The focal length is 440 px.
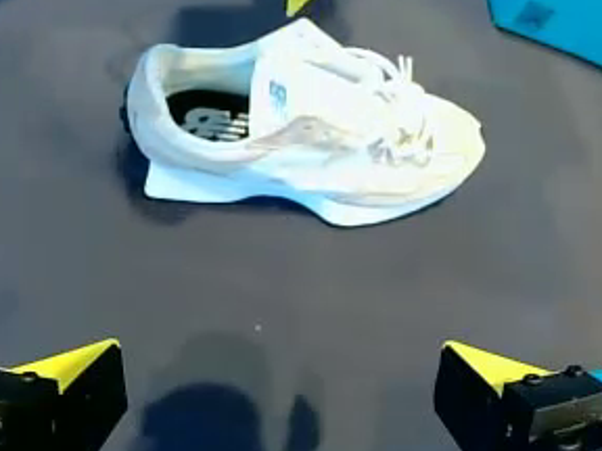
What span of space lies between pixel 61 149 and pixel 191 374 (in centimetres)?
22.1

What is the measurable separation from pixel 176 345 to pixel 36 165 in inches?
7.80

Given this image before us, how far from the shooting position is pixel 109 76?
0.37 m

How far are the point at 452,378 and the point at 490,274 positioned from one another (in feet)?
0.94

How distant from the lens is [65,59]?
14.49 inches

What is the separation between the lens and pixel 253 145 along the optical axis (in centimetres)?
27.1

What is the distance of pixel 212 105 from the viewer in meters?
0.32

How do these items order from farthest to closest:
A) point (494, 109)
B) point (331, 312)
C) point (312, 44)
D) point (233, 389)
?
point (494, 109) > point (331, 312) > point (233, 389) > point (312, 44)

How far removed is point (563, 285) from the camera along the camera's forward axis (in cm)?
37.7

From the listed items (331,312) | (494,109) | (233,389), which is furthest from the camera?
(494,109)

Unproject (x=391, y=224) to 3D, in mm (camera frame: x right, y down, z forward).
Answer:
(77, 0, 368)

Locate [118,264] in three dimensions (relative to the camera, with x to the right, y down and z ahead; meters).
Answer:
(-0.142, 0.032, 0.322)

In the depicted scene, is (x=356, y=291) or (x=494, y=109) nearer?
(x=356, y=291)

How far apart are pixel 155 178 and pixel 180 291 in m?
0.09

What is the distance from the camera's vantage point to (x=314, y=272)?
346mm

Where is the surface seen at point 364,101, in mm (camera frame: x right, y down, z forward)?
(44, -84, 290)

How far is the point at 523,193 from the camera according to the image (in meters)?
0.40

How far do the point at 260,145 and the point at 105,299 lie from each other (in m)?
0.17

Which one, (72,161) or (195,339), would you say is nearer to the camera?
(195,339)

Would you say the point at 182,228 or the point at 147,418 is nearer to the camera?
the point at 147,418

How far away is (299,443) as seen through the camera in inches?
11.95

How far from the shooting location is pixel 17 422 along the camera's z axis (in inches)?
2.48

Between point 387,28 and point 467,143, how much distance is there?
184 millimetres
